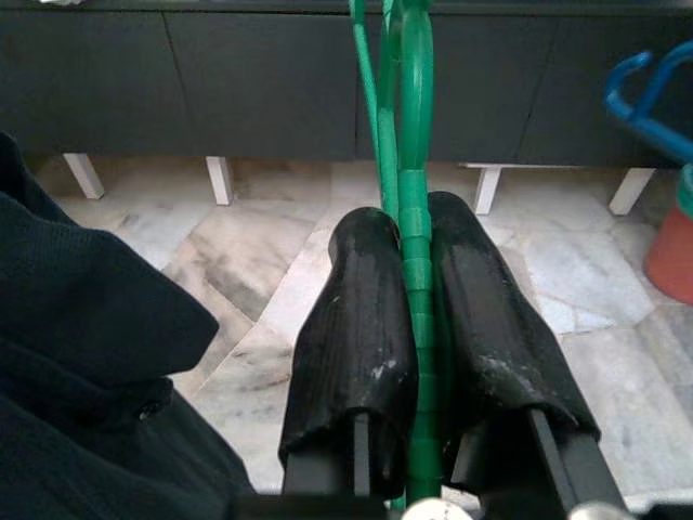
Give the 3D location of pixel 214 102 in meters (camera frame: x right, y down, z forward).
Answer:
(-0.281, -0.322, 0.933)

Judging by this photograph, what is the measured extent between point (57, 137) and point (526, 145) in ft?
3.561

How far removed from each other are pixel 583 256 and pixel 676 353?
11.69 inches

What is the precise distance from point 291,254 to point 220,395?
1.299ft

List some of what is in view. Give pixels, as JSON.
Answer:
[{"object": "green hanger", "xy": [415, 129]}]

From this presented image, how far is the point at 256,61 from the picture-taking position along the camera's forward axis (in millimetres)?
868

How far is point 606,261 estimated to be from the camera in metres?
1.079

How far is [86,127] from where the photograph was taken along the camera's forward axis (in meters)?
0.992

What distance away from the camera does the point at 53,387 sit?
0.497 ft

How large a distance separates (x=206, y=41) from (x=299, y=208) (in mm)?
501

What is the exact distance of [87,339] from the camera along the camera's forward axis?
15.8 cm

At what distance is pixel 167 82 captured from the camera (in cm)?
90.9

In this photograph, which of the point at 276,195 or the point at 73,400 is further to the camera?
the point at 276,195

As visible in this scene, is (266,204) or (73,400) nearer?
(73,400)

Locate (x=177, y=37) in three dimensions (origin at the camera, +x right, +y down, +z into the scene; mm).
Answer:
(-329, -419, 846)

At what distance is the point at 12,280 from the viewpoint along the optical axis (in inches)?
5.25

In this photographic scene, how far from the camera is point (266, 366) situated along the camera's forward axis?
2.900 feet

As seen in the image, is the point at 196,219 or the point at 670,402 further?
the point at 196,219
